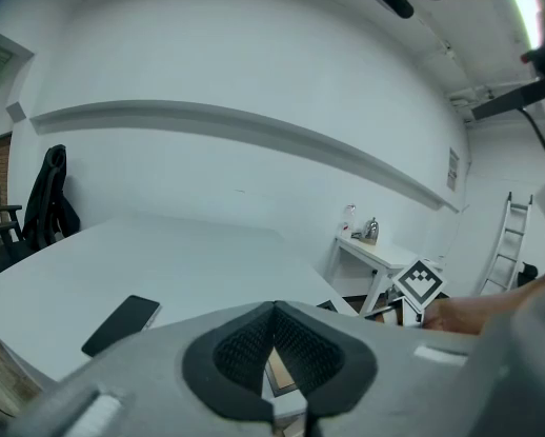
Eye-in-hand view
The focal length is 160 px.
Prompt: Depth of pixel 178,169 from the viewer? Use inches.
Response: Looks like 39.9in.

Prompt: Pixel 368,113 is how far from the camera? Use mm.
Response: Depth: 1051mm.

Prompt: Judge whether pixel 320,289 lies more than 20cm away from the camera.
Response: Yes.

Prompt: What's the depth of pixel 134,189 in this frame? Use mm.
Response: Maybe 967mm.

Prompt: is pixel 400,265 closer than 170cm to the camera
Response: Yes.

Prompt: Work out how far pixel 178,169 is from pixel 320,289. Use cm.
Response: ~114.0cm

